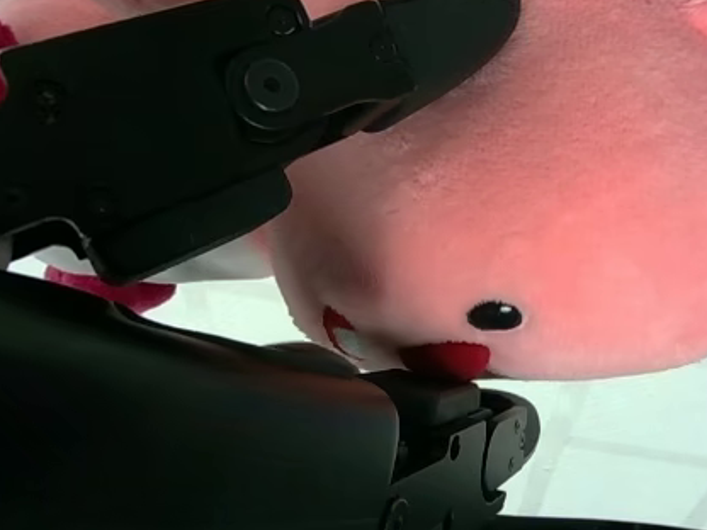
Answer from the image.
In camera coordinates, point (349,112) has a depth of 89 mm.
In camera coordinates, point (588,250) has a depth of 115 mm.
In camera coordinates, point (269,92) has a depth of 77 mm.
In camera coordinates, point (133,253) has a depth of 76 mm.
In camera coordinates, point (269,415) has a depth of 71 mm.
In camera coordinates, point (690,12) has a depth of 102 mm.
